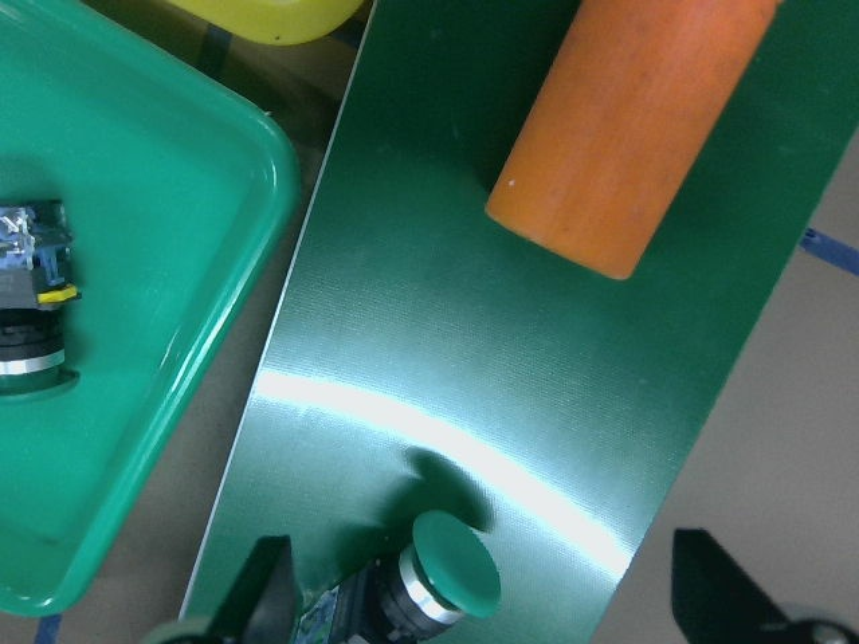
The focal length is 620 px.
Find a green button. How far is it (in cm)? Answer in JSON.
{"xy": [458, 564], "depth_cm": 20.2}
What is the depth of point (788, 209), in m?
0.20
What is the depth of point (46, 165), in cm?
24.9
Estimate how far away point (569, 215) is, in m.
0.16
